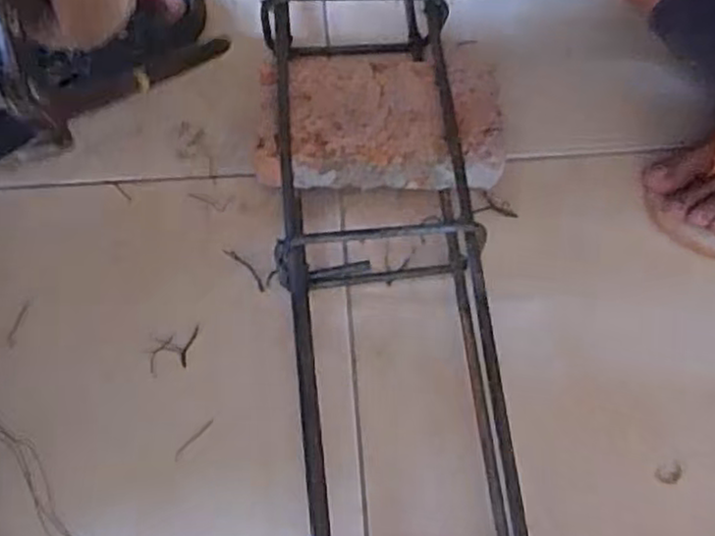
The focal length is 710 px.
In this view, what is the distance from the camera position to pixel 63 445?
47.3 cm

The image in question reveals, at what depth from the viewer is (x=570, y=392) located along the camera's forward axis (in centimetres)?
51.2

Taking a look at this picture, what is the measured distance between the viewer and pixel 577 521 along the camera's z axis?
0.476 metres

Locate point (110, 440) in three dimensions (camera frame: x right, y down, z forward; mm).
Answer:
(-169, 118, 477)

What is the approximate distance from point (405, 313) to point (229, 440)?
15.3 centimetres

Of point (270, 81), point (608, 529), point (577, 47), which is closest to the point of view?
point (608, 529)

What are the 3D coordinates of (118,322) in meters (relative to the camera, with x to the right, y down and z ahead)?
(-0.176, 0.040, 0.513)

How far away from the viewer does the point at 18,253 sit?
21.04 inches

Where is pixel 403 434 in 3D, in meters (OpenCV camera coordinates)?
(0.031, 0.113, 0.483)

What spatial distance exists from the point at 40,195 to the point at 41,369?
5.65 inches

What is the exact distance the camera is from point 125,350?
502 millimetres

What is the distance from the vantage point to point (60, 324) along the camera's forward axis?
0.511m

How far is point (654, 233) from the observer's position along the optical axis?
54.6cm

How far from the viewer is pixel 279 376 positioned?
49.8cm

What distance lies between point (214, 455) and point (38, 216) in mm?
237

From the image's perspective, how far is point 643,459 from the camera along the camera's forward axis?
49.0cm

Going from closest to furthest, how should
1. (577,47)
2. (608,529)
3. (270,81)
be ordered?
(608,529)
(270,81)
(577,47)

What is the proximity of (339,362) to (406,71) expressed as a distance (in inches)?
8.72

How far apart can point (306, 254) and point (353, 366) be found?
0.088 m

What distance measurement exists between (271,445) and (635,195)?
0.332 meters

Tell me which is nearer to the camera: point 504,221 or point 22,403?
point 22,403

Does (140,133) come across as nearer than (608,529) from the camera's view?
No
